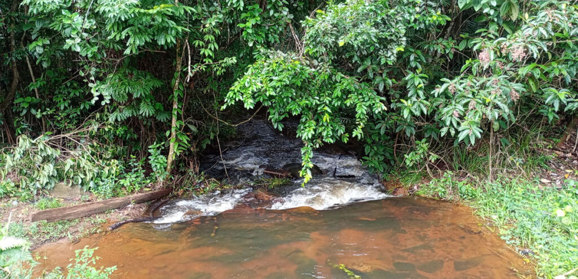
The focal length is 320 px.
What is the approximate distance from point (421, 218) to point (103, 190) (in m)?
4.28

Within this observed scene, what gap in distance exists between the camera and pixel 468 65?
12.4 feet

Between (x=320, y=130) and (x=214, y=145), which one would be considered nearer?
(x=320, y=130)

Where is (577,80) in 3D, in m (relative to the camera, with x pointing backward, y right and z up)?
(-4.24, 3.86, 0.79)

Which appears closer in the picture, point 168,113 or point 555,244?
point 555,244

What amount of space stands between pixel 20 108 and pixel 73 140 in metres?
0.93

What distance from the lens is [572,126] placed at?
15.7ft

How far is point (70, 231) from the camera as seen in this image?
3.71 m

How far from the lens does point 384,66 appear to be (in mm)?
4340

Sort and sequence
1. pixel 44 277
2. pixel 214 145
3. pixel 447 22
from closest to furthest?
pixel 44 277
pixel 447 22
pixel 214 145

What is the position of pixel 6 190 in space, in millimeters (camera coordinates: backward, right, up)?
(-4039, -3595, -650)

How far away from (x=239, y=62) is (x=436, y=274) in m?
3.66

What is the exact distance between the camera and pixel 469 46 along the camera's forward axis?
152 inches

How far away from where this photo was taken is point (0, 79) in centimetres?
460

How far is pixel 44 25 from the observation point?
3.85 meters

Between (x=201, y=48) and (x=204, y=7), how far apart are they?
1.70 ft

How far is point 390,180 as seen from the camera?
5.42m

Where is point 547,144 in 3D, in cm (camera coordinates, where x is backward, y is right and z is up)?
(-479, 390, -8)

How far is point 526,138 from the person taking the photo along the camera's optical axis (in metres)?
4.67

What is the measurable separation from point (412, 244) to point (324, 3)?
3487 millimetres

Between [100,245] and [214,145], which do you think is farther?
[214,145]

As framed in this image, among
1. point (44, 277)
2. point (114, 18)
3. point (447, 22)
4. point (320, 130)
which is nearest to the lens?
point (44, 277)

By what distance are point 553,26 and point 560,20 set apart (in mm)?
128
